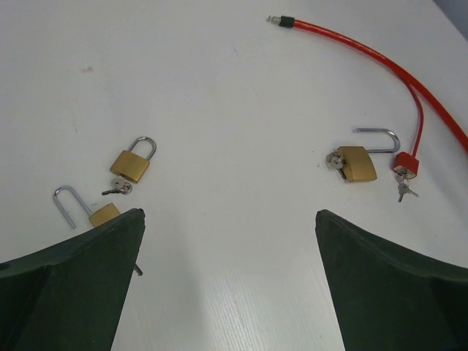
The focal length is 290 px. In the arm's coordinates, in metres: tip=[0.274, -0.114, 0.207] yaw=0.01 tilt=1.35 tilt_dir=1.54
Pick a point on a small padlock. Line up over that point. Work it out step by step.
Small padlock: at (110, 211)
Going straight down, the gripper lands at: (195, 273)
Gap right in the picture ≈ -0.101 m
Gap up in the picture ≈ 0.062 m
Picture right, in the arm's axes = (cos(yaw), sin(yaw)) = (cos(0.01), sin(0.01)) = (1.000, 0.010)
Picture up, in the arm's axes = (-sin(yaw), cos(yaw)) = (-0.010, 1.000)
Move = gap right × picture right + gap up × picture up = -0.101 × (1.000, 0.010) + 0.062 × (-0.010, 1.000) = (-0.102, 0.061) m
Goal = tip + move = (0.274, -0.114) + (-0.102, 0.061) = (0.172, -0.053) m
Distance to move = √((-0.102)² + 0.061²) = 0.119 m
Lined up to begin with (within 0.02 m)? 0.119 ≥ 0.02, so no
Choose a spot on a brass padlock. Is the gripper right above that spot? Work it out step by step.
Brass padlock: at (130, 166)
Going straight down, the gripper lands at: (195, 273)
Gap right in the picture ≈ -0.089 m
Gap up in the picture ≈ 0.120 m
Picture right, in the arm's axes = (cos(yaw), sin(yaw)) = (cos(0.01), sin(0.01)) = (1.000, 0.010)
Picture up, in the arm's axes = (-sin(yaw), cos(yaw)) = (-0.010, 1.000)
Move = gap right × picture right + gap up × picture up = -0.089 × (1.000, 0.010) + 0.120 × (-0.010, 1.000) = (-0.090, 0.119) m
Goal = tip + move = (0.274, -0.114) + (-0.090, 0.119) = (0.184, 0.005) m
Distance to move = √((-0.090)² + 0.119²) = 0.149 m
Lined up (within 0.02 m)? 0.149 ≥ 0.02, so no
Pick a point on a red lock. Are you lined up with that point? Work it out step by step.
Red lock: at (405, 164)
Going straight down, the gripper lands at: (195, 273)
Gap right in the picture ≈ 0.307 m
Gap up in the picture ≈ 0.168 m
Picture right, in the arm's axes = (cos(yaw), sin(yaw)) = (cos(0.01), sin(0.01)) = (1.000, 0.010)
Picture up, in the arm's axes = (-sin(yaw), cos(yaw)) = (-0.010, 1.000)
Move = gap right × picture right + gap up × picture up = 0.307 × (1.000, 0.010) + 0.168 × (-0.010, 1.000) = (0.305, 0.171) m
Goal = tip + move = (0.274, -0.114) + (0.305, 0.171) = (0.579, 0.057) m
Distance to move = √(0.305² + 0.171²) = 0.350 m
Lined up (within 0.02 m)? 0.350 ≥ 0.02, so no
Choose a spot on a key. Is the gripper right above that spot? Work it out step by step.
Key: at (404, 188)
Going straight down, the gripper lands at: (195, 273)
Gap right in the picture ≈ 0.308 m
Gap up in the picture ≈ 0.135 m
Picture right, in the arm's axes = (cos(yaw), sin(yaw)) = (cos(0.01), sin(0.01)) = (1.000, 0.010)
Picture up, in the arm's axes = (-sin(yaw), cos(yaw)) = (-0.010, 1.000)
Move = gap right × picture right + gap up × picture up = 0.308 × (1.000, 0.010) + 0.135 × (-0.010, 1.000) = (0.307, 0.138) m
Goal = tip + move = (0.274, -0.114) + (0.307, 0.138) = (0.581, 0.024) m
Distance to move = √(0.307² + 0.138²) = 0.337 m
Lined up (within 0.02 m)? 0.337 ≥ 0.02, so no
